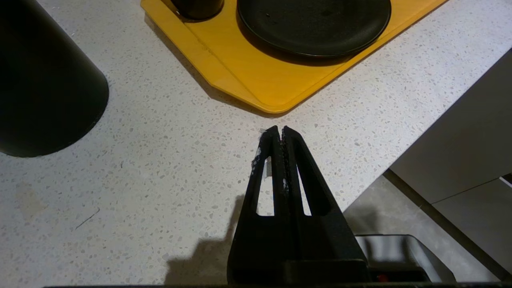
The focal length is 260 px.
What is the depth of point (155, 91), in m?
0.31
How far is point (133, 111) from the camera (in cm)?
29.4
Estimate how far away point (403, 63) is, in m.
0.32
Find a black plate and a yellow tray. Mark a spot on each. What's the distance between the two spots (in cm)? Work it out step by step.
Black plate: pixel (317, 28), depth ≈ 33.3 cm
Yellow tray: pixel (271, 82), depth ≈ 30.5 cm
Offset across the image ≈ 9.8 cm
Depth offset = 33.3 - 30.5 = 2.8 cm
Distance = √(offset across the image² + depth offset²) = √(9.8² + 2.8²) = 10.2 cm
